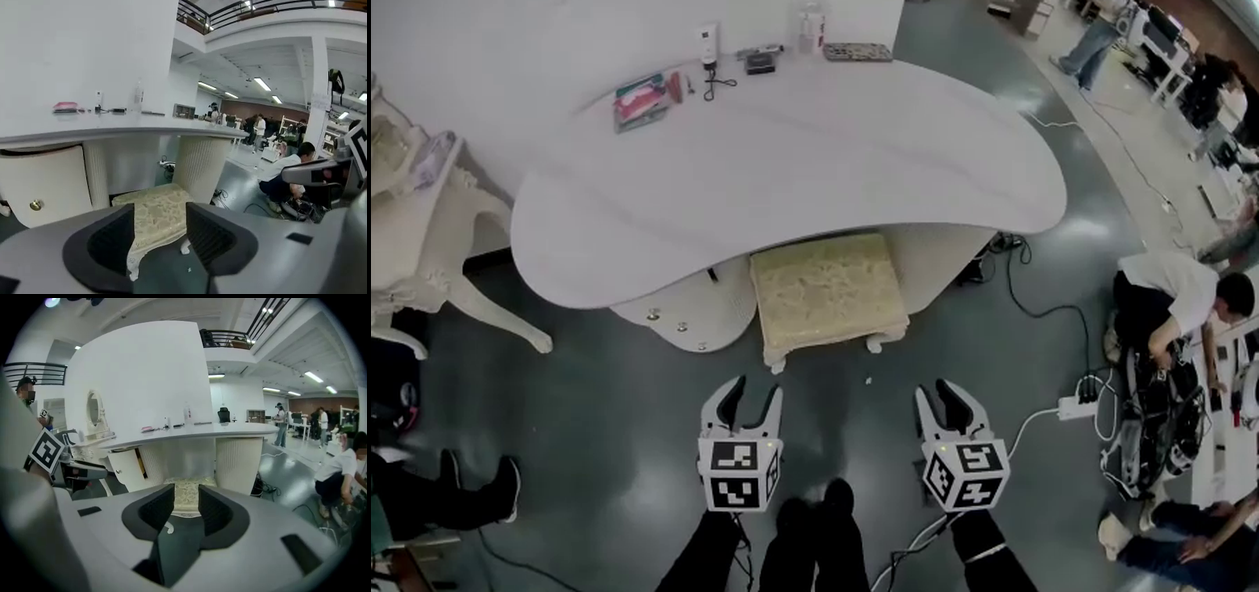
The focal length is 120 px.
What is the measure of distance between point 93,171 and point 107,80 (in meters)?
0.547

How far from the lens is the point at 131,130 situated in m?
0.249

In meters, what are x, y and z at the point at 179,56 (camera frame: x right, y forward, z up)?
(-0.029, 3.385, 2.903)

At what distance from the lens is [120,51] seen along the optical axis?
527 millimetres

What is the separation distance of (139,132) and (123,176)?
2.238 feet

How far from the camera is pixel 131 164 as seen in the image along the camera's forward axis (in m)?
0.820

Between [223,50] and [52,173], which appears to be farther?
[223,50]

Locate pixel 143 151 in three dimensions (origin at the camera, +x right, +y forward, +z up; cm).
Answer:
(-28.5, 84.9, -3.3)

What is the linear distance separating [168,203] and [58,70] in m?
0.855

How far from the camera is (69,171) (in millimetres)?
195

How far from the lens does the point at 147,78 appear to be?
0.691 meters

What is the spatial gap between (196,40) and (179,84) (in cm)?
167.3

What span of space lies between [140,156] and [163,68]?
0.637 m

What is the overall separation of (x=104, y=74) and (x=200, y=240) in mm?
784

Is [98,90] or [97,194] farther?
[98,90]

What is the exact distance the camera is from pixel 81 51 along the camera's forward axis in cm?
39.6

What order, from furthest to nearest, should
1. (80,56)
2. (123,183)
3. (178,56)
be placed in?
(178,56), (123,183), (80,56)

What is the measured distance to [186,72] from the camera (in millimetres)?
3940

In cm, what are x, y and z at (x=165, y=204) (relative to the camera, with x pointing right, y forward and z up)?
(-6.8, 45.7, -23.2)

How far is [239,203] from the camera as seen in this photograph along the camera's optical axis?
120.7cm

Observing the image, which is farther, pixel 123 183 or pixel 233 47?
pixel 233 47

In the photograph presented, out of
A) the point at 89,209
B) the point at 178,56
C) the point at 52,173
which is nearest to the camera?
the point at 52,173

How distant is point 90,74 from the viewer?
0.475 metres
